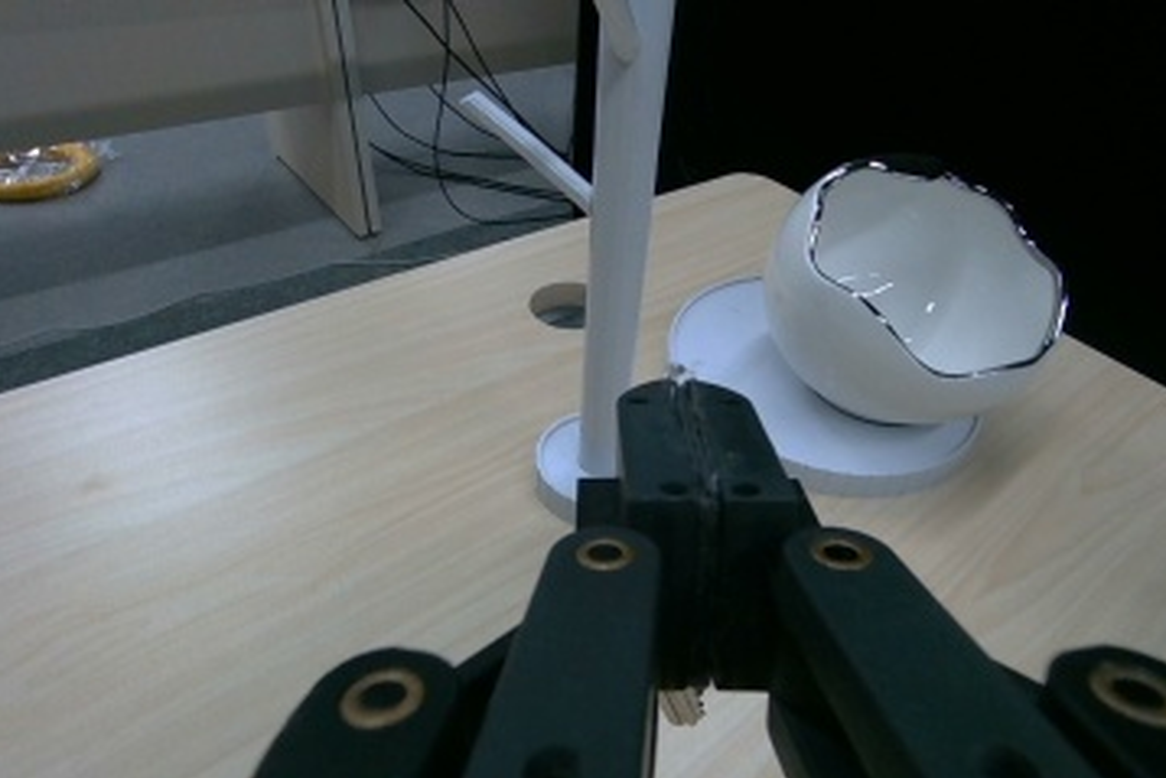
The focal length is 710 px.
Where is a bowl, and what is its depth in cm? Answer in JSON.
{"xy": [913, 284], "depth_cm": 36.4}
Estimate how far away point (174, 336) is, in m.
1.279
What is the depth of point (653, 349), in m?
0.392
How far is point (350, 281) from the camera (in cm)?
145.6
